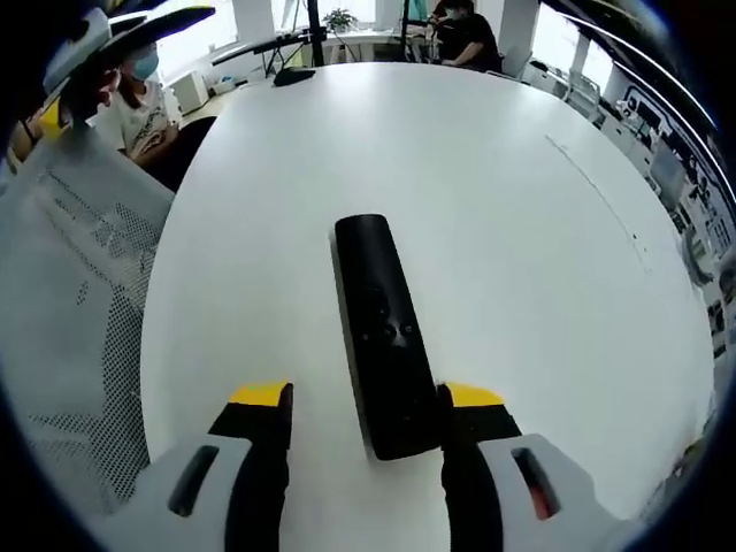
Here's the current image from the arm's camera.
> Compute the depth of the point at 273,261 in camera coordinates. (in cm) No need to be exact.
16 centimeters
> Find a white tabletop. Give the pixel, then the depth in cm.
518,230, 17 centimeters
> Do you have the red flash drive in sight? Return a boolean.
false
